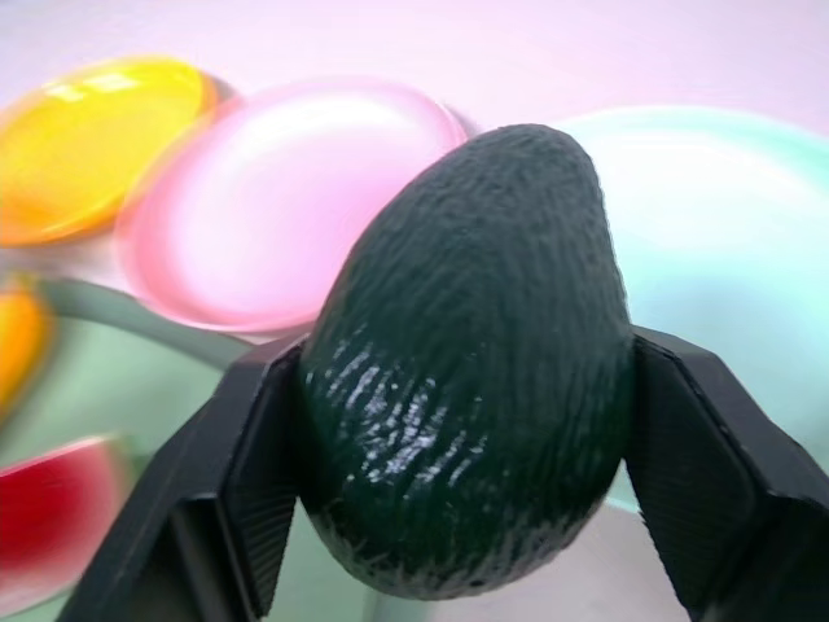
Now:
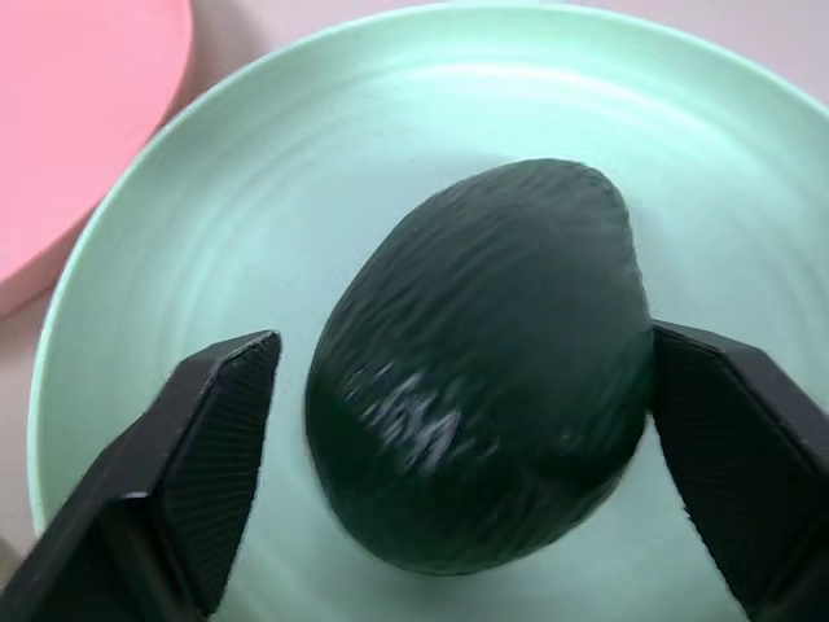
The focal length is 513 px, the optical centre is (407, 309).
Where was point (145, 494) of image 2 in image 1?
on the gripper
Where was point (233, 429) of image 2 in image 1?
on the gripper
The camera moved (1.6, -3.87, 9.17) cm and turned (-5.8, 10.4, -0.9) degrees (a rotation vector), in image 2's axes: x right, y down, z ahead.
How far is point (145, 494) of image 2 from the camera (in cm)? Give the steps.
Same point in image 1: it moves with the camera, so can't triangulate
Depth by eye: about 5.7 cm
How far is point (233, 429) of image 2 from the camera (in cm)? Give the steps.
Same point in image 1: it moves with the camera, so can't triangulate
Depth by eye: about 7.7 cm
